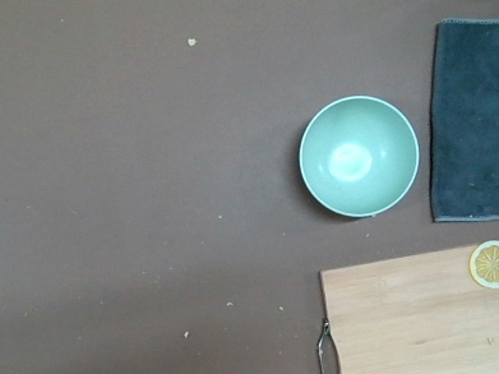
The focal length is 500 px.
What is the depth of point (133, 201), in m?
0.602
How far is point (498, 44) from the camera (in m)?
0.581
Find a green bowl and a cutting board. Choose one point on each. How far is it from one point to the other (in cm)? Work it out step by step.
Green bowl: pixel (357, 147), depth ≈ 58.4 cm
Cutting board: pixel (431, 345), depth ≈ 60.0 cm
Offset across the image ≈ 25.6 cm
Depth offset = 60.0 − 58.4 = 1.6 cm
Distance = √(offset across the image² + depth offset²) = √(25.6² + 1.6²) = 25.6 cm
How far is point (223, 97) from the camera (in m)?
0.592
